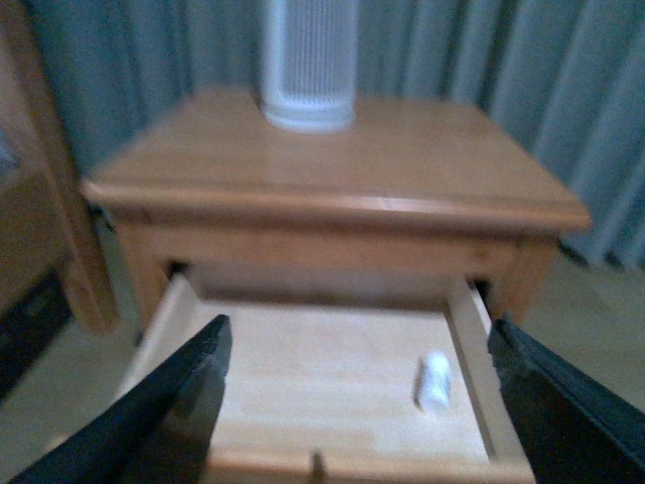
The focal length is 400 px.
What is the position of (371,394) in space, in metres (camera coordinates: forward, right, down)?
(0.423, 0.052, 0.155)

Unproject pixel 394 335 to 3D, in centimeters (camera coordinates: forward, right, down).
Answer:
(49.5, 8.9, 10.8)

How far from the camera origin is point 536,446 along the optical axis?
8.3cm

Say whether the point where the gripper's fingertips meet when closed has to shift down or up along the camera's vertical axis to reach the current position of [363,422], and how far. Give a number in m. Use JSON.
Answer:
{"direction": "down", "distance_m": 0.150}

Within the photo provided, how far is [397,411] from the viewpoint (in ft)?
1.328

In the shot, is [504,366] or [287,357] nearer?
[504,366]

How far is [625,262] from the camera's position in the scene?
118.5 cm

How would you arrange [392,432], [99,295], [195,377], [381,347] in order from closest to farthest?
[195,377], [392,432], [381,347], [99,295]

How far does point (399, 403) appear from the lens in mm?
413

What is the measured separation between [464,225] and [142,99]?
0.794m

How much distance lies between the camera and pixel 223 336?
9.6cm

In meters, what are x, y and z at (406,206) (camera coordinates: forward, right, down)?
(0.389, 0.082, -0.040)

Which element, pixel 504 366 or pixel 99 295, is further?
pixel 99 295

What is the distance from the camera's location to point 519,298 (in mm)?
444

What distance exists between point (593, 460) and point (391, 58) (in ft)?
2.887

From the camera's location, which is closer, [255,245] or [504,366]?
[504,366]

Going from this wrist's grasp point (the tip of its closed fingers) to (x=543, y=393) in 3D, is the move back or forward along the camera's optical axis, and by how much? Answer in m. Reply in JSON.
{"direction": "back", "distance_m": 0.022}

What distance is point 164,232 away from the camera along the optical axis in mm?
414

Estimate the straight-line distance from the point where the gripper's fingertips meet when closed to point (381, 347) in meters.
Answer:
0.395

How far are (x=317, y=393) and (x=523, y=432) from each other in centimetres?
35.8

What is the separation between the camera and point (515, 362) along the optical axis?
0.089m

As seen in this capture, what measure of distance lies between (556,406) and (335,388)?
0.373m

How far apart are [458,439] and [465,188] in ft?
0.826

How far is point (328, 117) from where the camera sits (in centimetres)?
56.9

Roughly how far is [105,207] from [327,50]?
332 mm

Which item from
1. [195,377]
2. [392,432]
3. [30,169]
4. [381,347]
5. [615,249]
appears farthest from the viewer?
[615,249]

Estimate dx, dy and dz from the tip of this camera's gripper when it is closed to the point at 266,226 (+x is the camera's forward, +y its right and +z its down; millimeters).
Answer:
(304, -65, -43)
